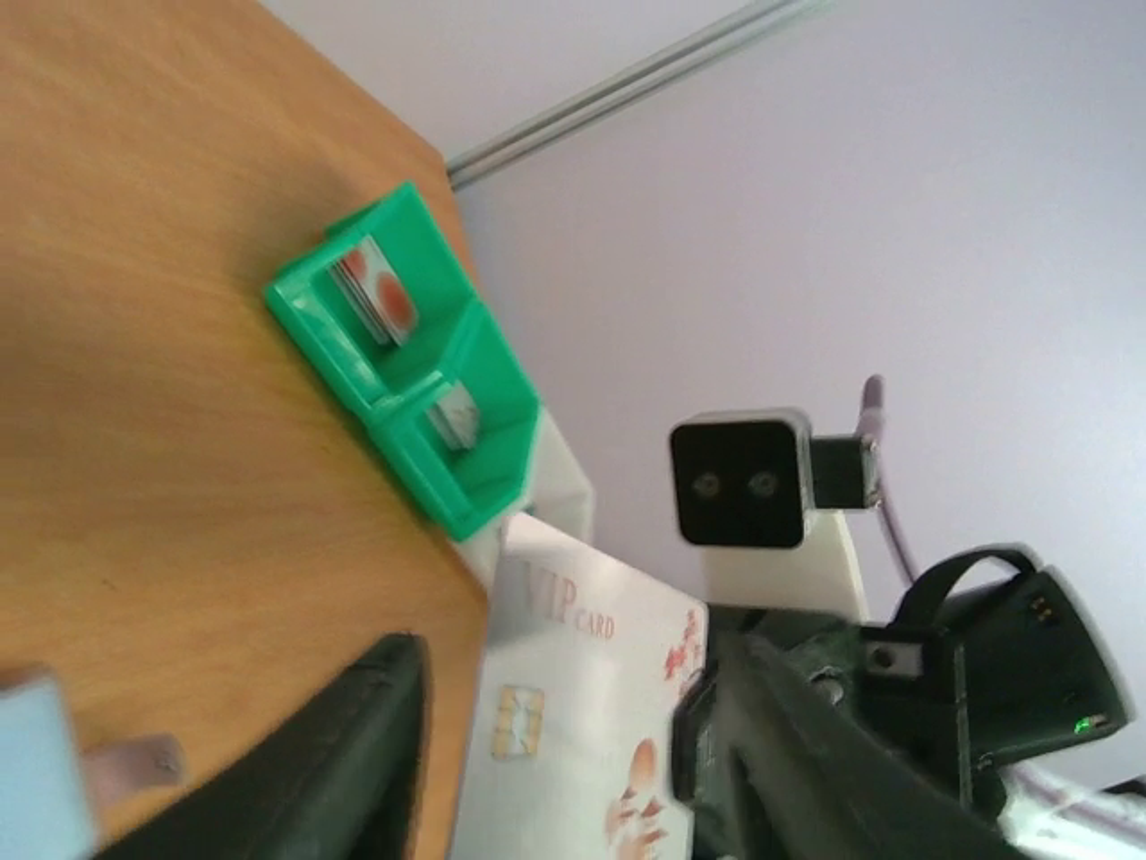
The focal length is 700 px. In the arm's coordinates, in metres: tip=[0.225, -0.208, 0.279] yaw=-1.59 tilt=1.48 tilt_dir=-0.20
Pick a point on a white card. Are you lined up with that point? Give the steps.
White card: pixel (595, 645)
Spot straight below the gripper: (517, 688)
Error right in the image ≈ 0.014 m
Error up in the image ≈ 0.014 m
Image right, in the arm's axes = (cos(yaw), sin(yaw)) = (cos(-1.59), sin(-1.59)) = (-0.019, -1.000)
Image up, in the arm's axes = (-sin(yaw), cos(yaw)) = (1.000, -0.019)
Move = error right · image right + error up · image up = 0.014 · (-0.019, -1.000) + 0.014 · (1.000, -0.019) = (0.014, -0.014) m
New position = tip + move = (0.225, -0.208) + (0.014, -0.014) = (0.239, -0.222) m
Length of the move = √(0.014² + (-0.014)²) = 0.01980 m
Lined up (within 0.02 m)? 0.01980 < 0.02, so yes
